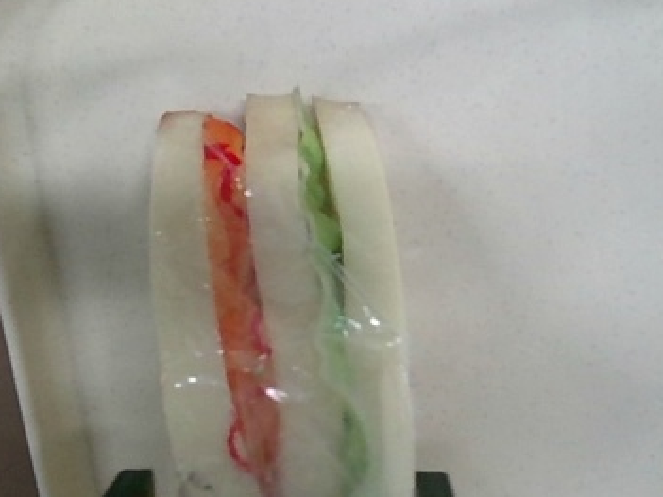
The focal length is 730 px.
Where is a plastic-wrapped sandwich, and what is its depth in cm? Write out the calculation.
Pixel: (274, 263)
Opposite edges: (166, 416), (409, 393)
Size in the image = √((409 - 166)² + (416 - 393)²) = 244 px
Actual size ≈ 4.5 cm
Depth = focal length · actual size / size in the image = 730 · 4.5 / 244 = 13.5 cm
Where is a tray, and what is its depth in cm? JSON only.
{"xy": [652, 97], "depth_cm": 16.7}
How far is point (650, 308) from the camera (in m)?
0.18
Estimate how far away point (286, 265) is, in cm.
13.8
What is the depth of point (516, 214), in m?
0.17
